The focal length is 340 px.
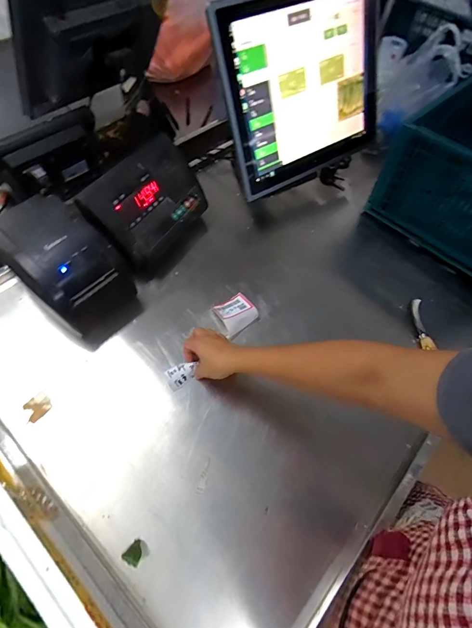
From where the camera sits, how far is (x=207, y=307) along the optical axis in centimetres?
67.9

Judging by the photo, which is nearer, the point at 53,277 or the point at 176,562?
the point at 176,562

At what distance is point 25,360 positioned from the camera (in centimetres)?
70.9

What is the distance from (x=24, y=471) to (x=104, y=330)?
0.834ft

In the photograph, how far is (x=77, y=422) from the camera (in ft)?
1.810

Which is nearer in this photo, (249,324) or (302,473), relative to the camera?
(302,473)

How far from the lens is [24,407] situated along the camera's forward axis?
0.556m

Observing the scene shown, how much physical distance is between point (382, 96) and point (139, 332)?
818 millimetres

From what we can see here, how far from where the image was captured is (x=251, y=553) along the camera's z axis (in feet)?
1.597

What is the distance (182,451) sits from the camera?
54.3 cm

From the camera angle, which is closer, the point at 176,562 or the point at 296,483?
the point at 176,562

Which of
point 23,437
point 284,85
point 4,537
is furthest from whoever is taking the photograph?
point 284,85

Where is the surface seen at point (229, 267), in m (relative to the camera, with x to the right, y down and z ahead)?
(-0.014, -0.100, 0.725)

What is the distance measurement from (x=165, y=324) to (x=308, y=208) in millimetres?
599

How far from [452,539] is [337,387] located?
18.8cm

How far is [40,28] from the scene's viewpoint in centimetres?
63.1

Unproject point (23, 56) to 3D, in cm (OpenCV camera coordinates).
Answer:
(-41.5, -50.5, 66.7)

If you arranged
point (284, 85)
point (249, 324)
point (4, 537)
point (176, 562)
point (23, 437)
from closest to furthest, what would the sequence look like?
1. point (4, 537)
2. point (176, 562)
3. point (23, 437)
4. point (249, 324)
5. point (284, 85)

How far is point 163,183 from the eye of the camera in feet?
2.299

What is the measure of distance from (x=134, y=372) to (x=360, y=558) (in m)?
0.443

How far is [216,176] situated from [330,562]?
875mm

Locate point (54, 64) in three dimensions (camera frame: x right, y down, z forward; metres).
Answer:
(-0.380, -0.524, 0.715)

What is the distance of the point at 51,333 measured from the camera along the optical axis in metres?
0.757
